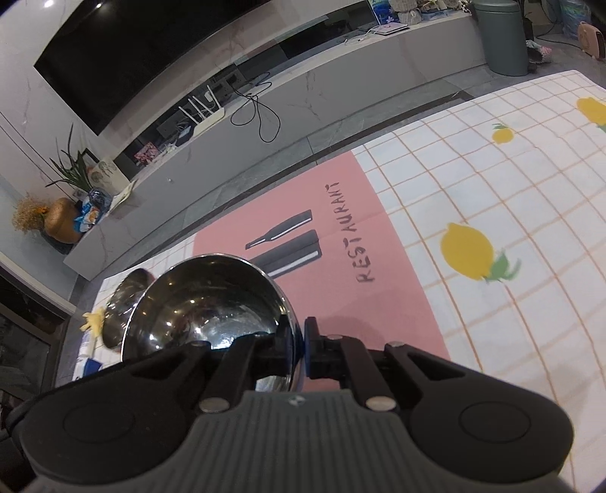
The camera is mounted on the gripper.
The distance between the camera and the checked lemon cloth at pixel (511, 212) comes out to 0.215 m.
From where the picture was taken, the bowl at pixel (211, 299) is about 0.179 m away.
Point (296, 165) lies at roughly 1.193 m from the camera.
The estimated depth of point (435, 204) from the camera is 0.266 m.
